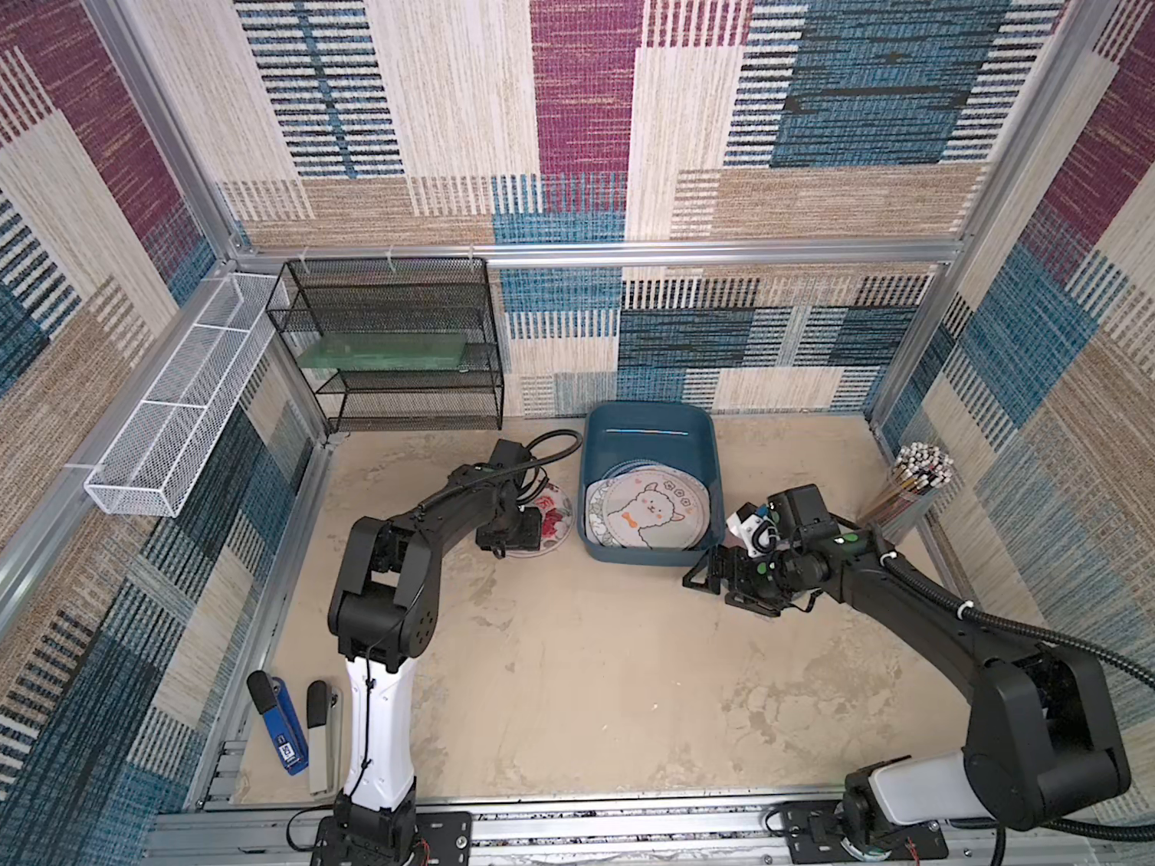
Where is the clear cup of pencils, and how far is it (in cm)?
(921, 469), 89.9 cm
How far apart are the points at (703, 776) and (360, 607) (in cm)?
53.5
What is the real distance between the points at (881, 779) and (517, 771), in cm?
45.6
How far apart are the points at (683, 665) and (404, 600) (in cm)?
50.5
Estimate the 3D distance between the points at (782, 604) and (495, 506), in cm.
39.2
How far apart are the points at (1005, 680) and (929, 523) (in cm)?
75.6
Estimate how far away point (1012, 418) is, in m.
0.89
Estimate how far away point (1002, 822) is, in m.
0.46
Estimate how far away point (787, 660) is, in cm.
90.8
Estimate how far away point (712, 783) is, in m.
0.80
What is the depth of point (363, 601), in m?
0.57
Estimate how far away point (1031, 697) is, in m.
0.43
